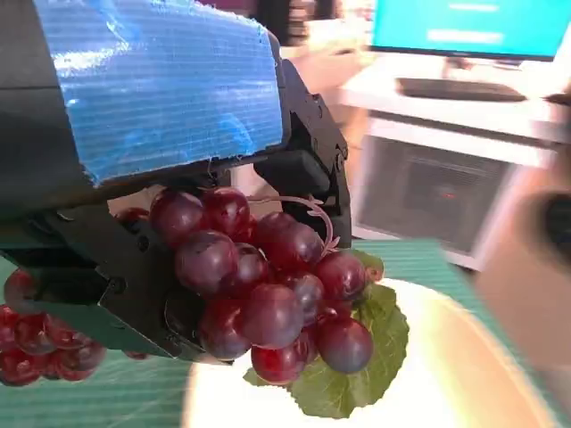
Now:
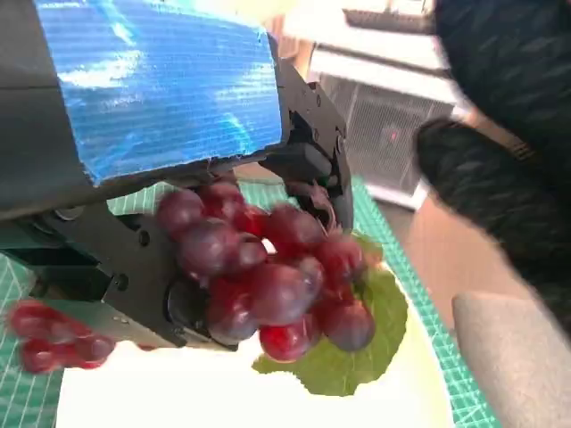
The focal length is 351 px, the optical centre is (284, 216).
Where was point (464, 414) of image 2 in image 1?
out of view
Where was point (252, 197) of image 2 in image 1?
hidden
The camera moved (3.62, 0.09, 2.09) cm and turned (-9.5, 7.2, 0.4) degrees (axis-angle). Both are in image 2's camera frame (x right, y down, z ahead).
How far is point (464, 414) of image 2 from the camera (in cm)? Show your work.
Same point in image 1: out of view, so can't triangulate
Depth by eye ≈ 26.2 cm
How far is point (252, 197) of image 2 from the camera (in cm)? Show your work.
Same point in image 1: hidden, so can't triangulate
Depth by eye ≈ 45.0 cm
